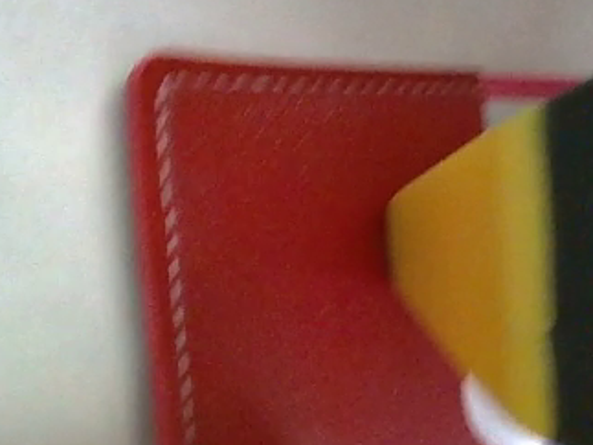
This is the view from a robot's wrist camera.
- Please give distance of the spot at pixel (11, 201) from the spot at pixel (245, 10). Measure in centimeters.
= 3.9
- What distance separates the spot at pixel (592, 359) from the camera in centimeters?
= 6.9
- please estimate depth for the spot at pixel (210, 423)
Measure in centimeters.
= 9.6
- In this picture, how far from the camera is the spot at pixel (527, 304) in centimeters?
= 7.3
- the depth at the spot at pixel (11, 201) in centimeters?
= 8.6
